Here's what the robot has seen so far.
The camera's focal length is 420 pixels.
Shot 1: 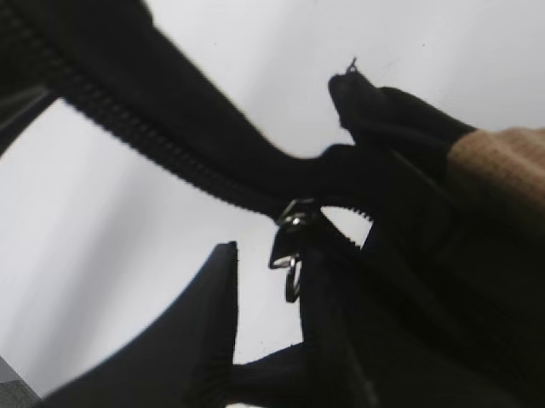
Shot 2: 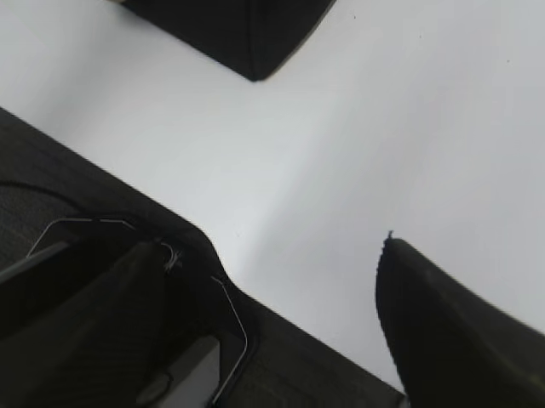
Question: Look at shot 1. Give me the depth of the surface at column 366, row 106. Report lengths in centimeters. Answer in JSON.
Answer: {"estimate_cm": 11.1}

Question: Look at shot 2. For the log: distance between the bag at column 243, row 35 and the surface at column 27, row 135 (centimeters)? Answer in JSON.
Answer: {"estimate_cm": 110.6}

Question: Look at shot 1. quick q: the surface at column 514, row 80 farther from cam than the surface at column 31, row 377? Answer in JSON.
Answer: {"estimate": false}

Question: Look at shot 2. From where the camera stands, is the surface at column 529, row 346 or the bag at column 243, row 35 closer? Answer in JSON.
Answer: {"estimate": "surface at column 529, row 346"}

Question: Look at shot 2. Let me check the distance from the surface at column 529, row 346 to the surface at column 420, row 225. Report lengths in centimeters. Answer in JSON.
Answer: {"estimate_cm": 27.0}

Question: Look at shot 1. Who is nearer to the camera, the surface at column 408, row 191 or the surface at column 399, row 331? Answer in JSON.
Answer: {"estimate": "surface at column 399, row 331"}

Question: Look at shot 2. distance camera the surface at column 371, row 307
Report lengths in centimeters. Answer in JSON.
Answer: {"estimate_cm": 32.4}

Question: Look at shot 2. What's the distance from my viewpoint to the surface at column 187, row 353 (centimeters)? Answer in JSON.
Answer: {"estimate_cm": 81.2}

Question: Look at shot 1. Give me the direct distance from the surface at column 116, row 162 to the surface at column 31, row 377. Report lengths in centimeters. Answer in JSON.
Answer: {"estimate_cm": 22.5}

